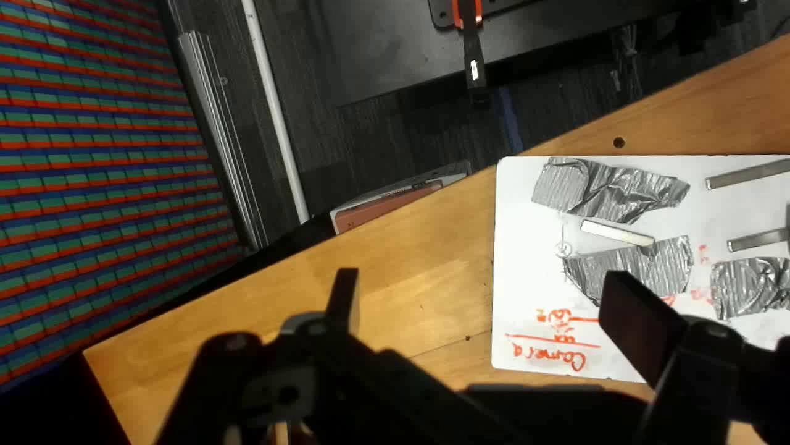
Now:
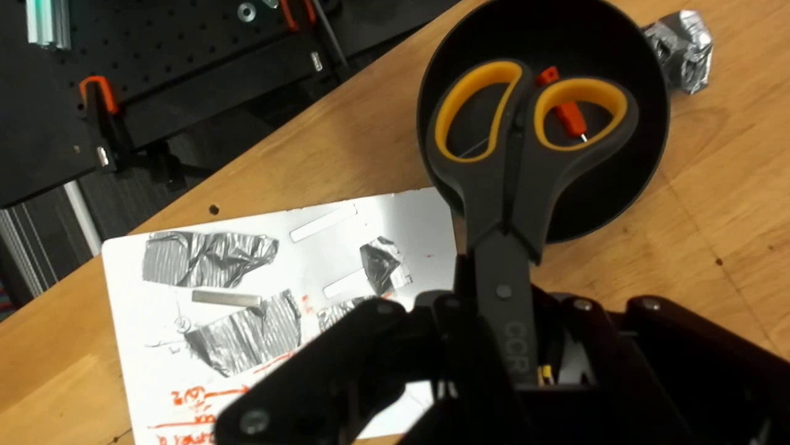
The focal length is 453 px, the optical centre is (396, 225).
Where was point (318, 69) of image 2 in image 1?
[742, 1]
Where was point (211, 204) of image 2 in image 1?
[617, 136]
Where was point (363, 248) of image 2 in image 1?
[785, 208]
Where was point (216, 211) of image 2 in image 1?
[621, 145]
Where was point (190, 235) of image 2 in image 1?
[594, 165]
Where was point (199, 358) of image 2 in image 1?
[574, 283]
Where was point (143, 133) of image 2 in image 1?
[499, 48]
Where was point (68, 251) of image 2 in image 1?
[257, 146]
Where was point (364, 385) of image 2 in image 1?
on the gripper
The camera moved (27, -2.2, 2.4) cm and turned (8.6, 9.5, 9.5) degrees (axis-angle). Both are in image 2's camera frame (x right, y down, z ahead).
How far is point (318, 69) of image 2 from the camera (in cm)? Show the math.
Match in image 1: (742, 1)
Lens distortion: small
With the camera's turn undone = (742, 1) rotated by (-8.6, -9.5, -9.5) degrees = (590, 57)
Disparity in x = 590 - 318 = 272 px
Pixels from centre = 590 - 396 = 194 px
Depth = (focal length * move right - pixels from centre * move ahead) / disparity = (453 * 27 - 194 * 2.4) / 272 = (12231 - 465.6) / 272 = 11765.4 / 272 = 43.3 cm
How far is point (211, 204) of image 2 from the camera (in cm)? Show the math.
Match in image 1: (617, 136)
Lens distortion: small
With the camera's turn undone = (617, 136) rotated by (-8.6, -9.5, -9.5) degrees = (516, 182)
Disparity in x = 516 - 211 = 305 px
Pixels from centre = 516 - 396 = 120 px
Depth = (focal length * move right - pixels from centre * move ahead) / disparity = (453 * 27 - 120 * 2.4) / 305 = (12231 - 288) / 305 = 11943 / 305 = 39.2 cm
